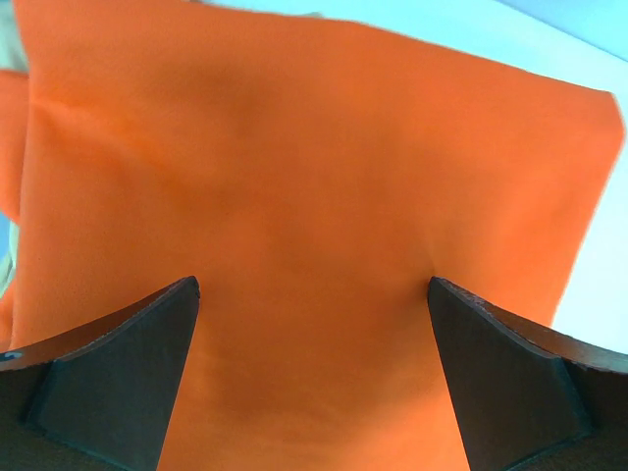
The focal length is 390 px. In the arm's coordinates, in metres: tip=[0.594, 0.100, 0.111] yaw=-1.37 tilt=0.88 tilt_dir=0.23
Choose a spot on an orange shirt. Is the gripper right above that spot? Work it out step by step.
Orange shirt: at (314, 196)
Spot straight below the gripper: (312, 282)
Gap right in the picture ≈ 0.000 m
Gap up in the picture ≈ 0.036 m
Picture right, in the arm's axes = (cos(yaw), sin(yaw)) = (cos(-1.37), sin(-1.37)) = (0.199, -0.980)
Picture up, in the arm's axes = (-sin(yaw), cos(yaw)) = (0.980, 0.199)
Move = gap right * picture right + gap up * picture up = 0.000 * (0.199, -0.980) + 0.036 * (0.980, 0.199) = (0.035, 0.007) m
New position = tip + move = (0.594, 0.100) + (0.035, 0.007) = (0.629, 0.107) m
Distance to move = sqrt(0.035^2 + 0.007^2) = 0.036 m
Lined up (within 0.02 m)? 0.036 >= 0.02, so no
